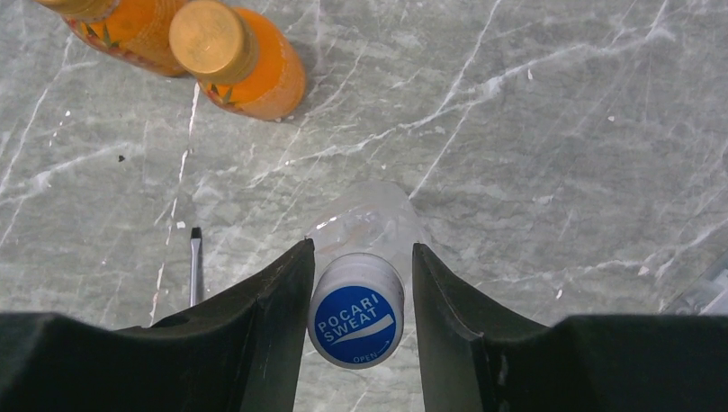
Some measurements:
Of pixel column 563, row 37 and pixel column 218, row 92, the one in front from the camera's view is pixel column 218, row 92.
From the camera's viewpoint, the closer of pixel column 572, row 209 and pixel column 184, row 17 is pixel column 184, row 17.
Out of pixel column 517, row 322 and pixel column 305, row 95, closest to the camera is pixel column 517, row 322.
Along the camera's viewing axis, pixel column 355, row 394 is 35.0 cm out.
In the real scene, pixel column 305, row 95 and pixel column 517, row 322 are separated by 27.7 cm, point to point.
